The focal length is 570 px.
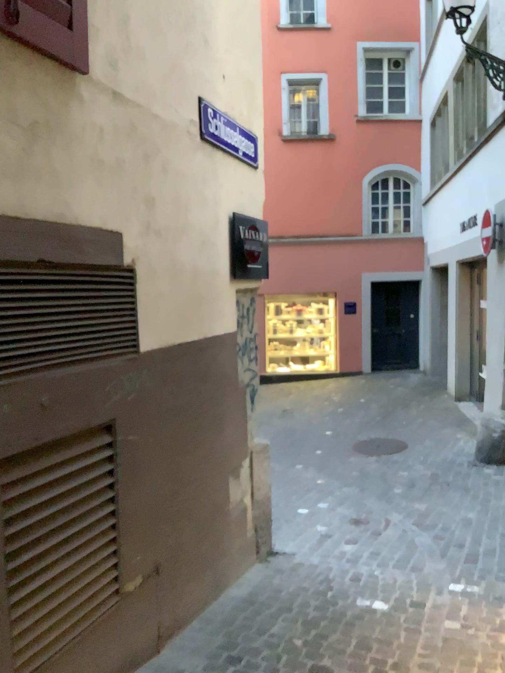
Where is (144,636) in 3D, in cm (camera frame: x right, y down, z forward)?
(-47, 137, 251)

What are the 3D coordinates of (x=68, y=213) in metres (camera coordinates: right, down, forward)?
(-0.65, -0.41, 2.01)

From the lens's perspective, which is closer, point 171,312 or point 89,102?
point 89,102

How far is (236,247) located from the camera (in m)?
3.49

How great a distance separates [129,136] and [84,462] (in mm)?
1341

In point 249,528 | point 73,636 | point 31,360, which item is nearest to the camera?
point 31,360

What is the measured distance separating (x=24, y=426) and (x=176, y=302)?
3.58 feet

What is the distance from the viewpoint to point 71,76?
6.66 ft

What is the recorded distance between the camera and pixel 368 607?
10.5ft

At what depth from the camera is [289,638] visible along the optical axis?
9.13ft

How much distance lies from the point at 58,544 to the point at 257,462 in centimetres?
216

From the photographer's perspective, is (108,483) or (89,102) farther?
(108,483)

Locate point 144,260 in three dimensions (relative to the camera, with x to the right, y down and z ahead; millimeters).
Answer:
(-469, -303, 2484)

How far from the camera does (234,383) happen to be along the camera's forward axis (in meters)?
3.58

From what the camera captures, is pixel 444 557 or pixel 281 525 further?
pixel 281 525

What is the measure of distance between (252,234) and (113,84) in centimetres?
153

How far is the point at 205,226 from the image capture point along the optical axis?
3096 mm

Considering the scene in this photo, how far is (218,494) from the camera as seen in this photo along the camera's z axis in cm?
330

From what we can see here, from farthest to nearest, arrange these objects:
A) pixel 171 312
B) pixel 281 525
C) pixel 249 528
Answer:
pixel 281 525
pixel 249 528
pixel 171 312

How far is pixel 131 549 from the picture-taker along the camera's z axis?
241cm

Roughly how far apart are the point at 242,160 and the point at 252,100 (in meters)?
0.48

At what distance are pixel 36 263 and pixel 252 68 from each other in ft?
8.29

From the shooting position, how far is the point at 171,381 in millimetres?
2734
